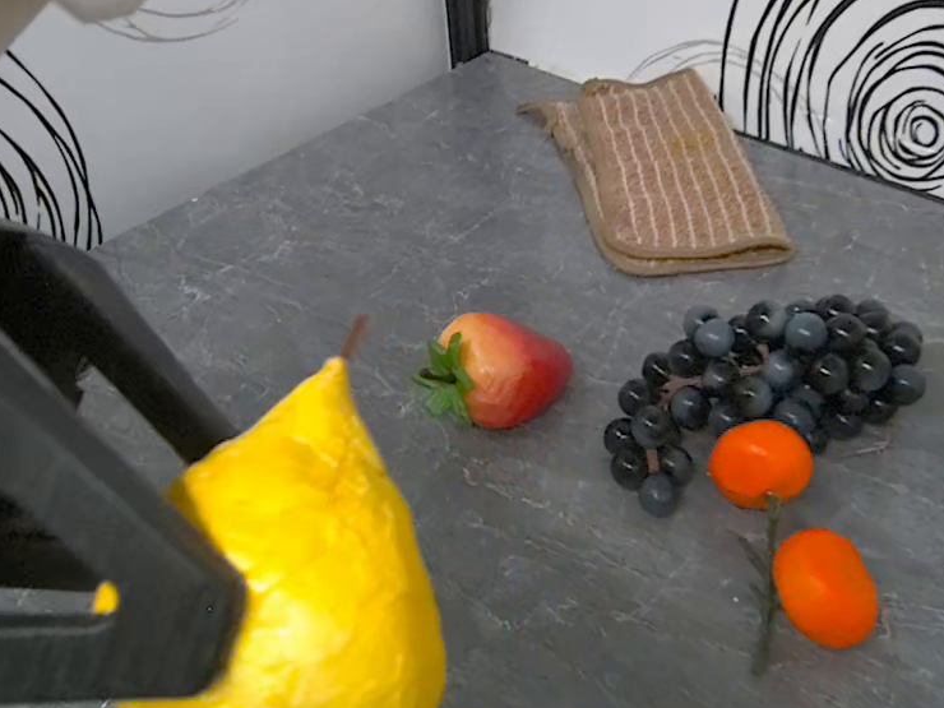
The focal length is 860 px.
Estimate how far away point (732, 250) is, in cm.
53.5
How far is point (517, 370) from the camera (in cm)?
42.2
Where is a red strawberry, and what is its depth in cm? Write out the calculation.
Location: (496, 371)
Endpoints: (432, 347), (549, 404)
Apparent size = √((549 − 432)² + (404 − 347)²) = 130 px
True size ≈ 6.5 cm
Depth = focal length × true size ÷ apparent size = 860 × 6.5 ÷ 130 = 43.0 cm
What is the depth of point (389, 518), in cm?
12.7
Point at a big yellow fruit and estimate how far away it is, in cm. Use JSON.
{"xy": [318, 707], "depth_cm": 11.4}
